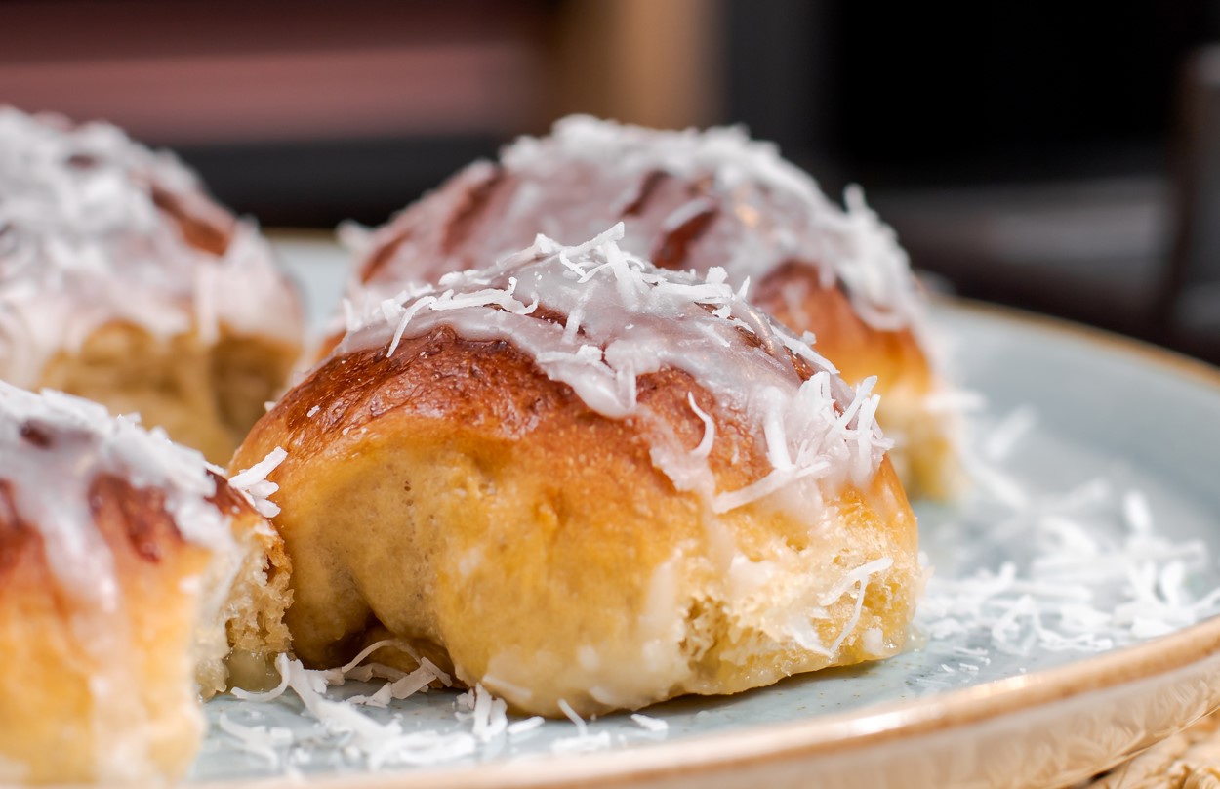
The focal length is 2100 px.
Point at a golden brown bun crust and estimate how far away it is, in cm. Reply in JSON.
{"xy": [551, 534], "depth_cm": 25.4}
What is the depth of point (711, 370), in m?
0.264
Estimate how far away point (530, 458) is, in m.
0.257
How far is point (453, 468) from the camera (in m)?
0.259
